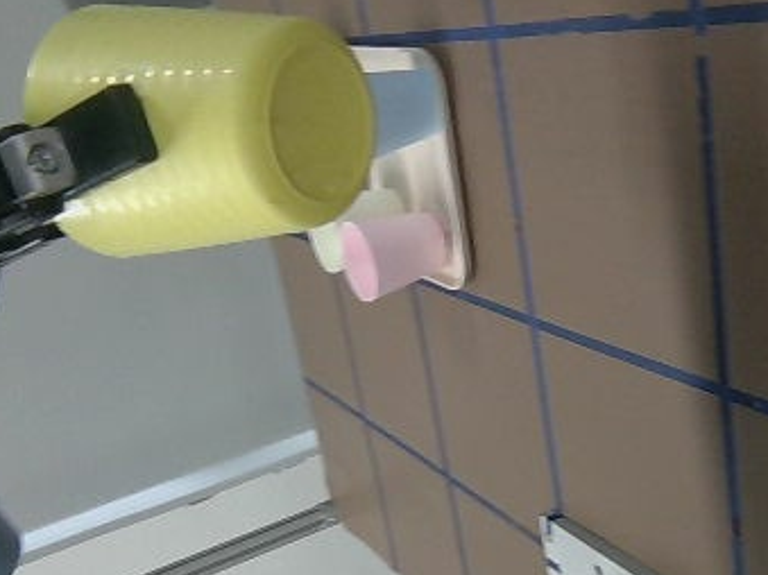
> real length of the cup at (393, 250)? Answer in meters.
Approx. 0.095 m.
